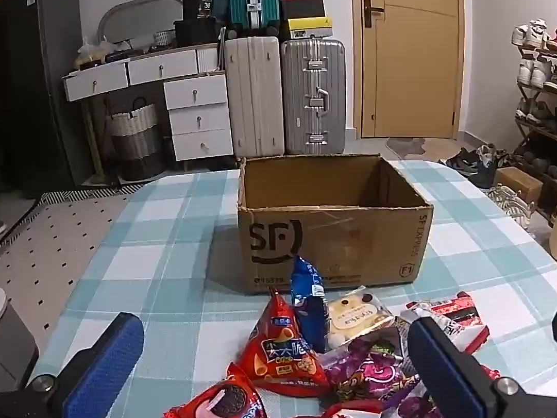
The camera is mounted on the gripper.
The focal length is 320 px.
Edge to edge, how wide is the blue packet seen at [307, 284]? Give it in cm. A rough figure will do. Around 3 centimeters, I'd say.
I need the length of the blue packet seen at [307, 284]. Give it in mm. It's about 89 millimeters long.
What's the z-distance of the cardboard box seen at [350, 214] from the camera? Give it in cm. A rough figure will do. It's roughly 29 centimeters from the lens.
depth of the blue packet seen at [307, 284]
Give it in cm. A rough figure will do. I'd estimate 27 centimeters.
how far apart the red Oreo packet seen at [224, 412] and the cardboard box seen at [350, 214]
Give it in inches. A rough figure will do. I'd say 8 inches.
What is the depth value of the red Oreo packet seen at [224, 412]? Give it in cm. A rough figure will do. About 20 centimeters from the camera.
